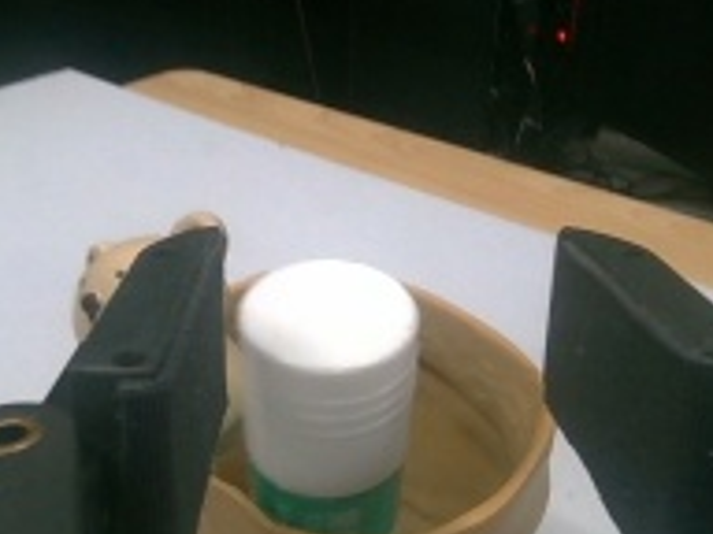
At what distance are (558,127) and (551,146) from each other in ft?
0.162

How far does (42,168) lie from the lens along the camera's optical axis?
1.321ft

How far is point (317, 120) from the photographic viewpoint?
0.512m

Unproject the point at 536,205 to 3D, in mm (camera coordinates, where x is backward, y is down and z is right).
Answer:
(-412, -31, 90)

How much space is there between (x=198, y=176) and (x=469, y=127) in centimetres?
119.5

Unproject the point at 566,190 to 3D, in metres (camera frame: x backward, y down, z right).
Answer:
(-0.430, -0.040, 0.109)

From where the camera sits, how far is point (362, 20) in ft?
4.638

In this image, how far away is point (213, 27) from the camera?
138.1 cm

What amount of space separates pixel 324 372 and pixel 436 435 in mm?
77

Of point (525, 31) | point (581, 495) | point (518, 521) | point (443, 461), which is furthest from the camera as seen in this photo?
point (525, 31)

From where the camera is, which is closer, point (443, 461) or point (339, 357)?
point (339, 357)

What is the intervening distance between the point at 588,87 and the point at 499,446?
1.923 m

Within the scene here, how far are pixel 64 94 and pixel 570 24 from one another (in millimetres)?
1647

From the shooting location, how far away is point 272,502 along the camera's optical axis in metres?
0.125

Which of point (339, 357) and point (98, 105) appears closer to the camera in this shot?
point (339, 357)

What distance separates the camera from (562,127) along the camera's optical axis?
6.569ft

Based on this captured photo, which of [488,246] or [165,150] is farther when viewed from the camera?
[165,150]

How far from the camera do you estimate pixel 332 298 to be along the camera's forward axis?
0.118 meters

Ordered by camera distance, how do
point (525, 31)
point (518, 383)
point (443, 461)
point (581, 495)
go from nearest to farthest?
1. point (518, 383)
2. point (443, 461)
3. point (581, 495)
4. point (525, 31)

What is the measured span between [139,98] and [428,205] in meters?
0.218

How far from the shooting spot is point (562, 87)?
1.962m

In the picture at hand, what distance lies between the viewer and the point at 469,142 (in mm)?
1558

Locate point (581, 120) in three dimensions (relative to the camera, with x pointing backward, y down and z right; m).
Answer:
(-1.993, -0.359, 0.543)
